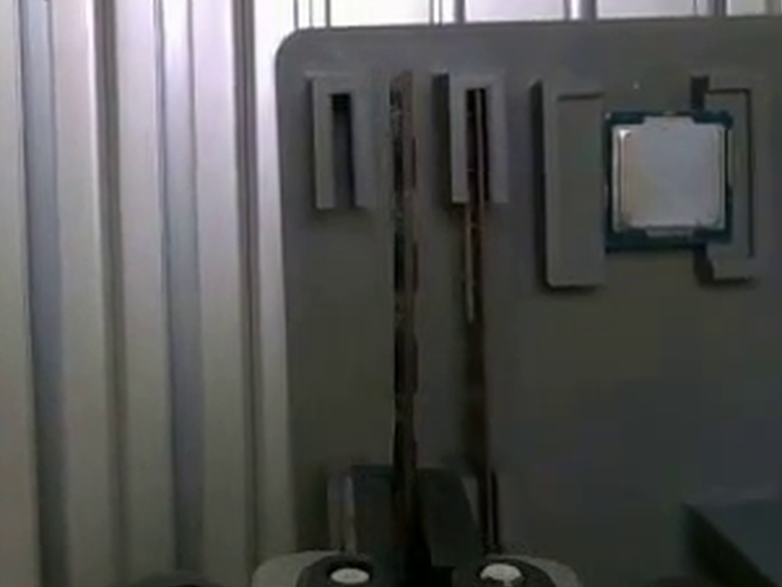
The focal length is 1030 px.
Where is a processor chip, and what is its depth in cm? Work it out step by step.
Position in the image: (671, 157)
Edges: (667, 112), (667, 245)
Apparent size = 245 - 112 = 133 px
True size ≈ 3.7 cm
Depth = focal length × true size / apparent size = 1030 × 3.7 / 133 = 28.7 cm
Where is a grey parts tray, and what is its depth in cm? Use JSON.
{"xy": [658, 377], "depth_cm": 29.7}
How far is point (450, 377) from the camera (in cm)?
29.4
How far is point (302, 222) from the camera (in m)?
0.29
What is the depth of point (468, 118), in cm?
27.5
